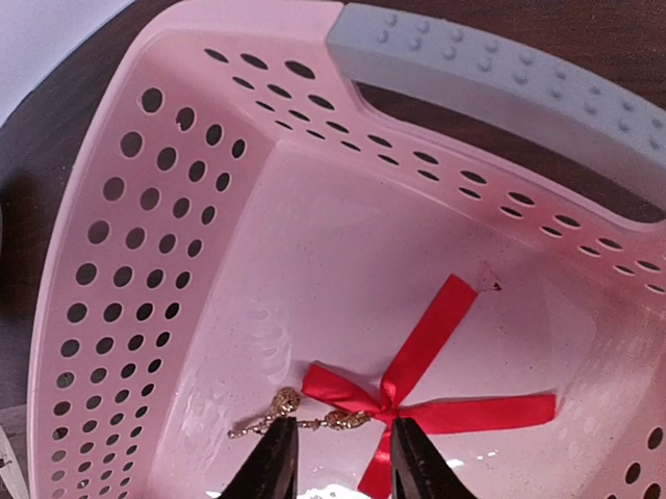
**Question:** How far is pixel (53, 201) to pixel (245, 70)? Report lengths in m. Roughly is fine. Reply in plain English.
**Answer:** About 0.25m.

**Question:** How far is pixel (582, 429) to pixel (313, 449)? Report lengths in m. Roughly is fine. Reply in plain English.
**Answer:** About 0.11m.

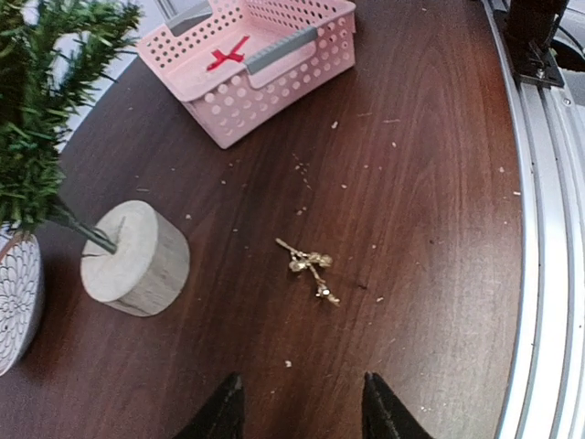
**Question:** How far is pixel (161, 412) to pixel (204, 221)? Report lengths in m. Roughly is fine. Reply in plain English.
**Answer:** About 0.17m.

**Question:** How far is pixel (225, 210) to pixel (529, 201)? Report lengths in m. Roughly is fine. Reply in plain English.
**Answer:** About 0.27m.

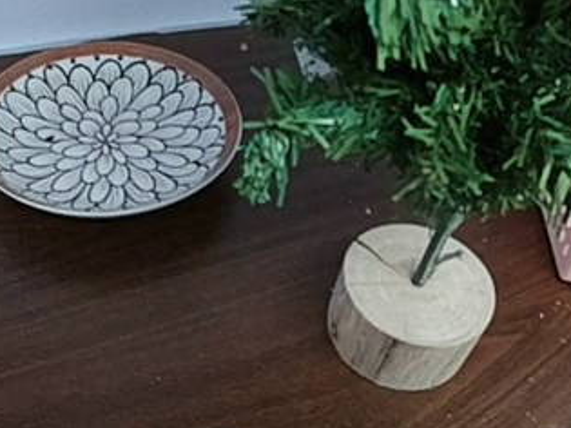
**Question:** How far is pixel (528, 165) to pixel (350, 298)? Report lengths in m. Roughly is fine. Reply in plain English.
**Answer:** About 0.18m.

**Question:** How far is pixel (176, 263) to pixel (533, 318)? Report lengths in m. Roughly is fine. Reply in plain English.
**Answer:** About 0.25m.

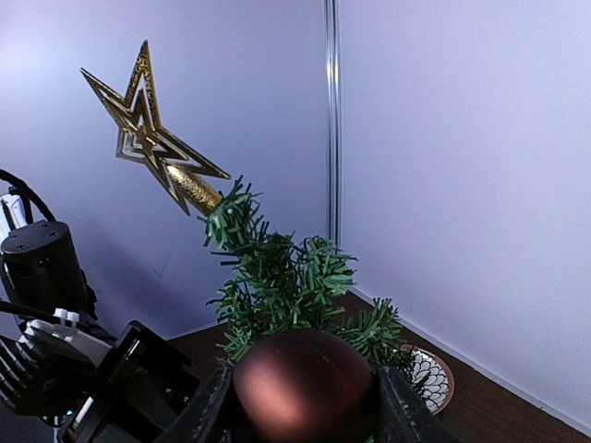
**Question:** How far is pixel (79, 25) to pixel (173, 29)? Report lengths in m. Roughly is fine. Reply in plain English.
**Answer:** About 0.21m.

**Question:** How far is pixel (356, 234) to pixel (337, 33)? Report lengths in m. Roughly is fine. Reply in plain English.
**Answer:** About 0.58m.

